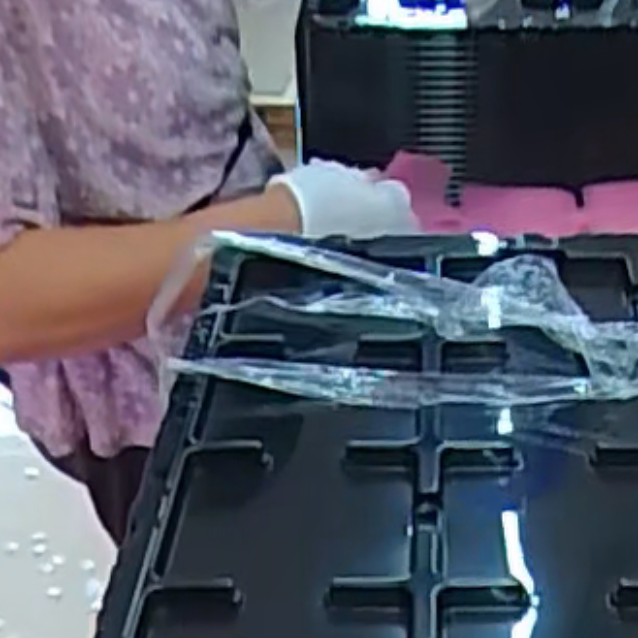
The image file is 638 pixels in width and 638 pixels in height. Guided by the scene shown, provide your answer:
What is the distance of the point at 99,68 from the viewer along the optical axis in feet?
2.929

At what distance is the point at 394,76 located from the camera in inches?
39.23

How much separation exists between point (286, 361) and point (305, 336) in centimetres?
4.1

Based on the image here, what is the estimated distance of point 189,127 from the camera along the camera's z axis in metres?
0.983

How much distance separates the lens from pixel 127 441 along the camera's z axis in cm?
106.5

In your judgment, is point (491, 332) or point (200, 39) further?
point (200, 39)

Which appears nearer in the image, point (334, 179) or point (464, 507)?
point (464, 507)

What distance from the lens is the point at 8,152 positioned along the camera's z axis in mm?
817

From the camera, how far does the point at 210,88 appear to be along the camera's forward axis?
3.275 feet

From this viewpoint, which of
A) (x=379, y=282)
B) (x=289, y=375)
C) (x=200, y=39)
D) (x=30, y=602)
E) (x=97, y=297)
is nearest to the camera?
(x=289, y=375)

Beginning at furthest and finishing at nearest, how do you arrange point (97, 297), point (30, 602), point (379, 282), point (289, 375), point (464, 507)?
point (30, 602) > point (97, 297) > point (379, 282) > point (289, 375) > point (464, 507)

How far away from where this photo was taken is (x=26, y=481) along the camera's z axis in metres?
2.243

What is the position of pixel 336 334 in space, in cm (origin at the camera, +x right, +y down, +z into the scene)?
(0.9, 0.8, 58.1)

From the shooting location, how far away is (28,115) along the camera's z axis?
0.883 m

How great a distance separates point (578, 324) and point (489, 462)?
97mm

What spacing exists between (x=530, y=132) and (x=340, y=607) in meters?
0.665

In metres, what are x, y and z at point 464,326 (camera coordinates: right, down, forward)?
(0.071, 0.004, 0.568)

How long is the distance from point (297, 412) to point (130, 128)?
434mm

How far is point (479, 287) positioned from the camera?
565mm

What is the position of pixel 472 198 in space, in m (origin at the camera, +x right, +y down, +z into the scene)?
(0.132, -0.103, 1.016)

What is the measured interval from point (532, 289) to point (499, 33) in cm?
48.6

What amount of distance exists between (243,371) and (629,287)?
0.213 metres

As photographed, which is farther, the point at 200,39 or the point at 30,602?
the point at 30,602
